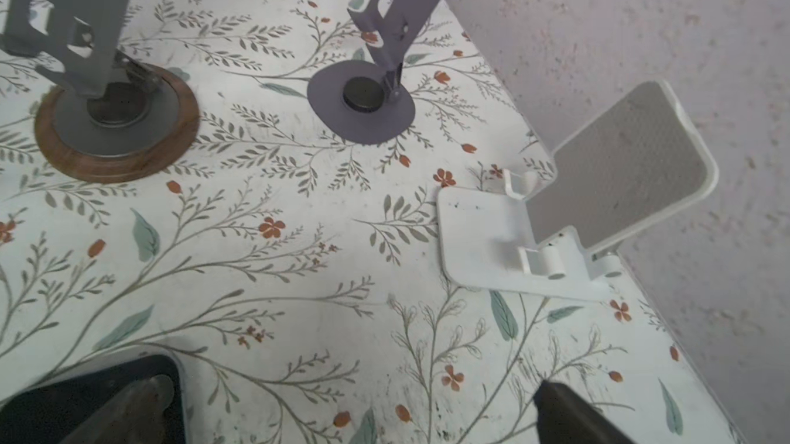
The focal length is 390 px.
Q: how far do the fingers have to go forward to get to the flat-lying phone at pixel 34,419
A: Looks like 4.1 centimetres.
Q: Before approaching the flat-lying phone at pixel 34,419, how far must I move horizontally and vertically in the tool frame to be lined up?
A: The alignment correction needed for the flat-lying phone at pixel 34,419 in gripper coordinates is 12.6 centimetres left and 6.5 centimetres down.
